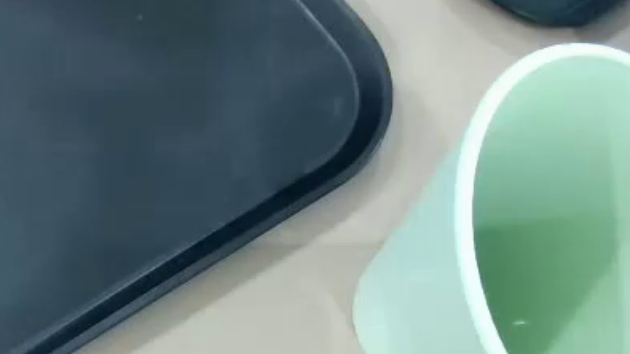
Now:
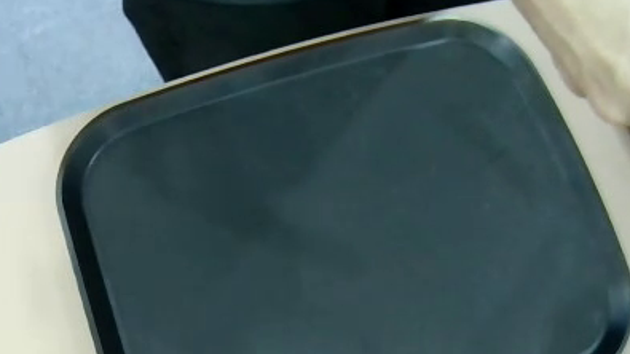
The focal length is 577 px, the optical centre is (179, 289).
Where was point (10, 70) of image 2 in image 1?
out of view
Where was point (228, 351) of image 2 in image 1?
out of view
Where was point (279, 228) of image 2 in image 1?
out of view
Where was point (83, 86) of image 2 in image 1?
out of view
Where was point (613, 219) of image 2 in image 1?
out of view
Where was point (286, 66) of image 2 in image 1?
out of view
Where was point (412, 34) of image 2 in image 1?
out of view
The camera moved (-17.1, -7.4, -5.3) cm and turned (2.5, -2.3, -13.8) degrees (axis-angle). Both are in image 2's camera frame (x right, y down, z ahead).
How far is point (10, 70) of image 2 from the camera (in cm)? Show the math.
Same point in image 1: out of view, so can't triangulate
Estimated depth ~ 134.7 cm
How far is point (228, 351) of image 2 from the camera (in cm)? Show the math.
Same point in image 1: out of view, so can't triangulate
Estimated depth ~ 33.1 cm
